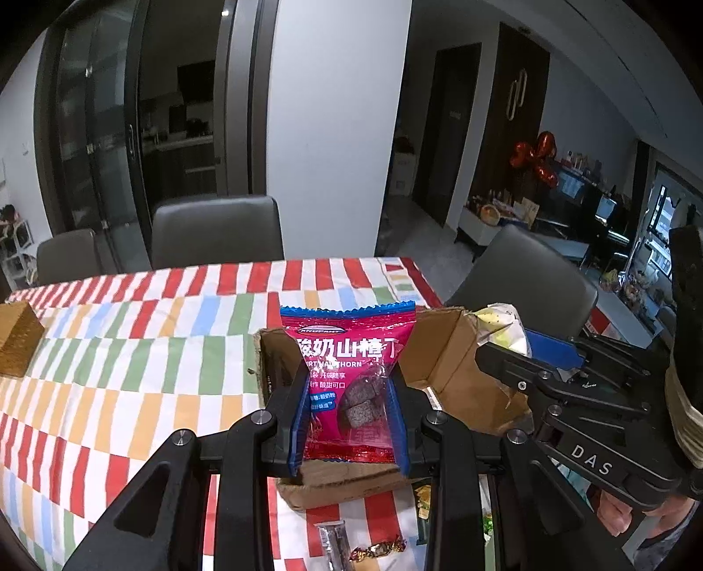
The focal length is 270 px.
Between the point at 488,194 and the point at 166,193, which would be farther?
the point at 166,193

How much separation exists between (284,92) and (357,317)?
1.218 metres

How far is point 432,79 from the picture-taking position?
2.336m

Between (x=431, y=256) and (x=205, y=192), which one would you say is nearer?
(x=431, y=256)

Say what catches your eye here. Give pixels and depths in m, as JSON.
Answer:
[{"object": "pink hawthorn snack packet", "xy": [349, 377], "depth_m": 0.101}, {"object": "white packet", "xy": [501, 327], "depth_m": 0.131}, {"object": "striped cloth", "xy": [131, 343], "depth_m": 0.362}, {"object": "open cardboard box", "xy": [444, 374], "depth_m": 0.337}]

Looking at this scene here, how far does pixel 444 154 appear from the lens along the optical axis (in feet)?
8.397

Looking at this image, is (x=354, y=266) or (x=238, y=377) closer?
(x=238, y=377)

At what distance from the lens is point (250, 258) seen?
66.0 centimetres

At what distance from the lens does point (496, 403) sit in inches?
9.60

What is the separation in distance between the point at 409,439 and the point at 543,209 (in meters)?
3.062

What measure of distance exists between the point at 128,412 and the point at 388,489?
14.42 inches

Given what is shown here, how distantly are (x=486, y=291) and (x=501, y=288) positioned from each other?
0.173 feet

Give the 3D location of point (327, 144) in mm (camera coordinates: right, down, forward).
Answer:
(-93, -710, 1096)

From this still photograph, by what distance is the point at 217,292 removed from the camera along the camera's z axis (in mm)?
490

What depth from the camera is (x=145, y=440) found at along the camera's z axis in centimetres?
24.8

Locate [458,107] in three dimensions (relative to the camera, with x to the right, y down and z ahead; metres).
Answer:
(1.159, -1.997, 2.131)

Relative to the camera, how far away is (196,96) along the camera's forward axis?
222.0cm

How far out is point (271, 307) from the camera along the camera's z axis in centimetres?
47.8
